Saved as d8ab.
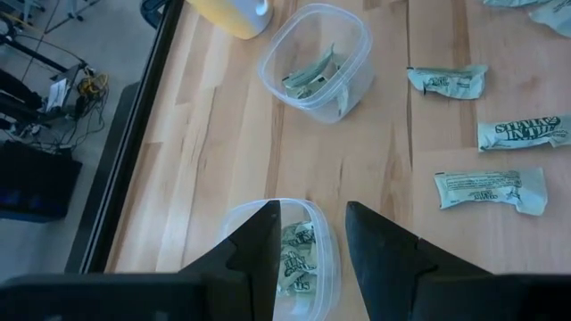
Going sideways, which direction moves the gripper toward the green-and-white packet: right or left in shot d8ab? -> right
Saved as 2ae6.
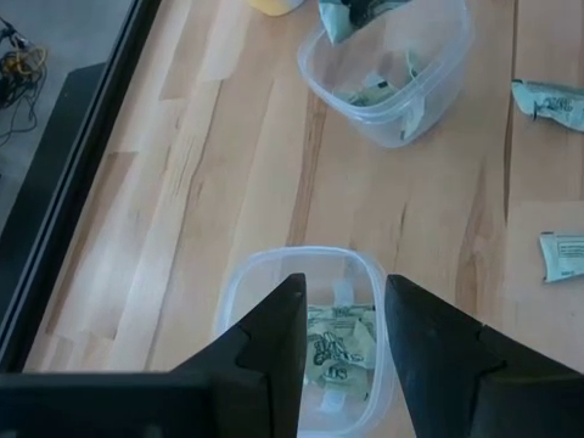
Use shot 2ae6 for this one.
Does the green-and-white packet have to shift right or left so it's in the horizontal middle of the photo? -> left
